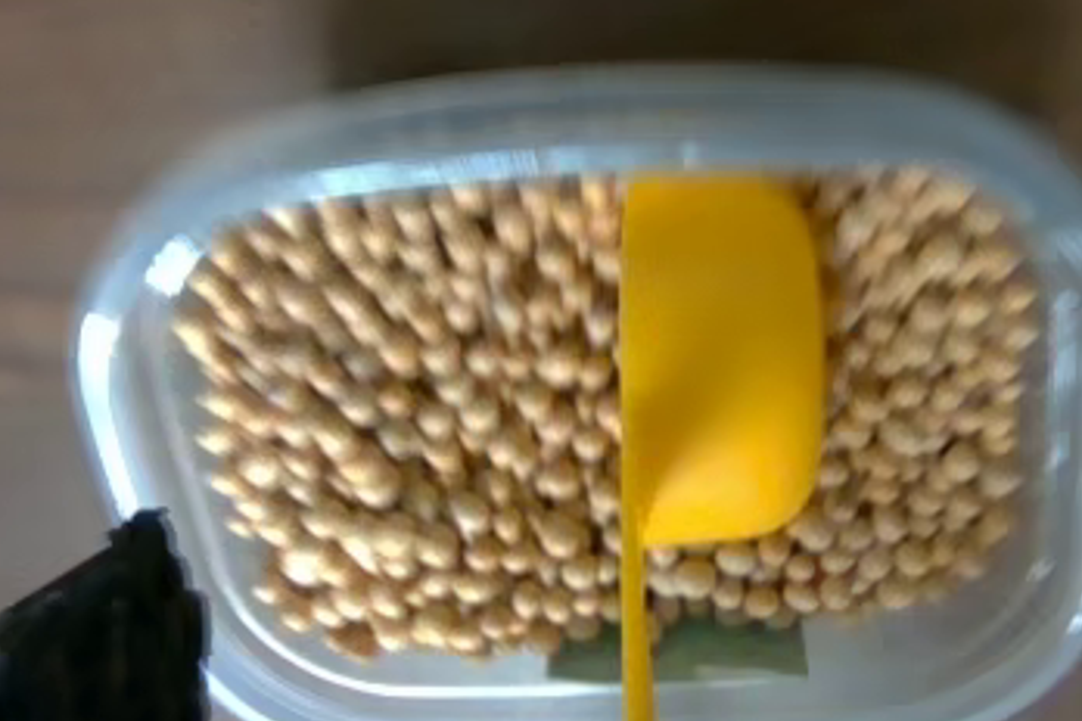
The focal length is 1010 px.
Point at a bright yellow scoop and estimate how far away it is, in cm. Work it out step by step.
Position in the image: (722, 362)
Opposite edges: (620, 477), (813, 477)
Span in the image = 813 - 620 = 193 px
Actual span ≈ 3.0 cm
Distance = focal length * actual span / span in the image = 1010 * 3.0 / 193 = 15.7 cm
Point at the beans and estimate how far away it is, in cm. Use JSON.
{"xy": [380, 408], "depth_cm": 16.8}
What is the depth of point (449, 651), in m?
0.186
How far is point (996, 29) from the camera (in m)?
0.203
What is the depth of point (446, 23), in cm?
20.6
